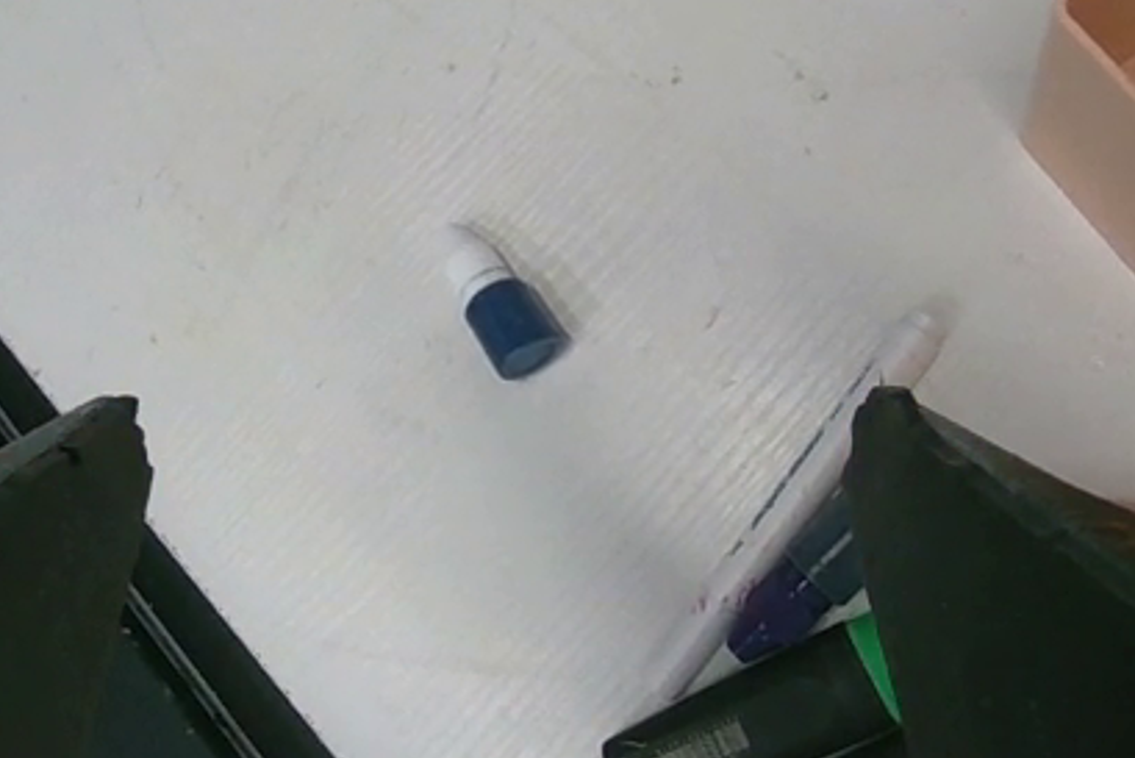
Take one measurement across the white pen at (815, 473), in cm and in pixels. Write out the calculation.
Physical size ≈ 12.5 cm
Edges: (655, 690), (934, 313)
Size in pixels = √((934 - 655)² + (690 - 313)²) = 469 px
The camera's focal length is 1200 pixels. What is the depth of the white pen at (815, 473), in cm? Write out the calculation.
Distance from the camera = focal length · physical size / size in pixels = 1200 · 12.5 / 469 = 32.0 cm
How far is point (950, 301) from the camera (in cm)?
32.1
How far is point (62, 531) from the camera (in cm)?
12.1
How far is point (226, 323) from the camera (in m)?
0.388
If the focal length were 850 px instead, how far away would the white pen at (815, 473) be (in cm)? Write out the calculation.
Distance from the camera = focal length · physical size / size in pixels = 850 · 12.5 / 469 = 22.7 cm
